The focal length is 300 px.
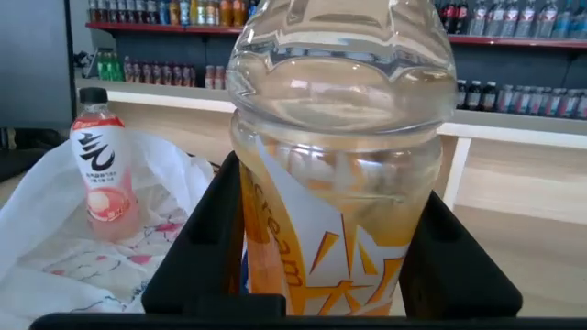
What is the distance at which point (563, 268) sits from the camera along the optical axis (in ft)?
1.336

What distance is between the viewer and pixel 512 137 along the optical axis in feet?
1.381

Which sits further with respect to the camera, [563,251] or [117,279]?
[563,251]

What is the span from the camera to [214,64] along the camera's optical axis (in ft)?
6.581

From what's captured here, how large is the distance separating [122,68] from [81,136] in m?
1.726

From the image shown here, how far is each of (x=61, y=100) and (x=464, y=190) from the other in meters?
0.780

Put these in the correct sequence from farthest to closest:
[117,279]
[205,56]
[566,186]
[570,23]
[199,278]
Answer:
[205,56] → [570,23] → [566,186] → [117,279] → [199,278]

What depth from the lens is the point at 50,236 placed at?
1.313 ft

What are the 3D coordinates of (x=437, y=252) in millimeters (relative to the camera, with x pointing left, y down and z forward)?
(-38, 23, 77)

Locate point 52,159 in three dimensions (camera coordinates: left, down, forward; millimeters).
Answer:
(332, -7, 413)

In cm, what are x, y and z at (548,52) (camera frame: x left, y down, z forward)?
(-135.2, -58.9, 156.4)

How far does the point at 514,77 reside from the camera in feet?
5.414

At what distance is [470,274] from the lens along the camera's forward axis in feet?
0.232

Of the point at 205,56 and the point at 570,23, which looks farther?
the point at 205,56

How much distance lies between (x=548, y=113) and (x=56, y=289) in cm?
199.5

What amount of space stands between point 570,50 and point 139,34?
2506 millimetres

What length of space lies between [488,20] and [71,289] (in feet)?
6.373

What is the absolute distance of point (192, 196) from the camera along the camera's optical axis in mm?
425

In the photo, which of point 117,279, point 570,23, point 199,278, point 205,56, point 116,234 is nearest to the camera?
point 199,278

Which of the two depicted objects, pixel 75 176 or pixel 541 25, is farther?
pixel 541 25

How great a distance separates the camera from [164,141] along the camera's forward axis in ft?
1.418

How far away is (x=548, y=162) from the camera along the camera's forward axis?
49.2 cm
